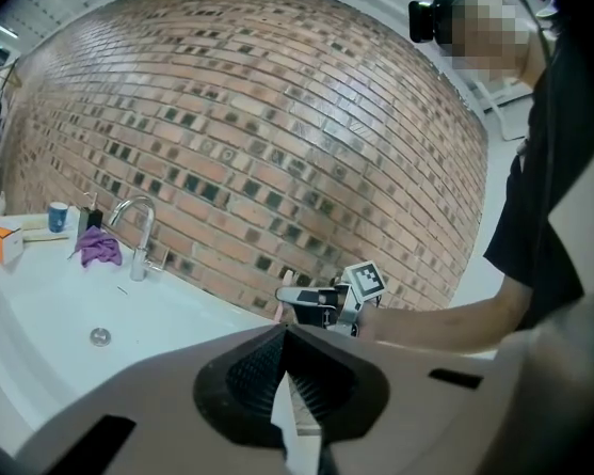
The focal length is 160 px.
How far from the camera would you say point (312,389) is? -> The camera is 7.2 centimeters from point (312,389).
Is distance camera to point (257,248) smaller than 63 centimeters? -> yep
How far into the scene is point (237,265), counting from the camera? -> Depth: 46.7 centimeters.
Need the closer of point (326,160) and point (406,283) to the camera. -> Point (326,160) is nearer.
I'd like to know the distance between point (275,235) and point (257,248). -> Approximately 6.7 centimeters.
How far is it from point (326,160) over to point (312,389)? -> Looks like 53.4 centimeters.
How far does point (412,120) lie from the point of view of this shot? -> That's 53.0 centimeters.
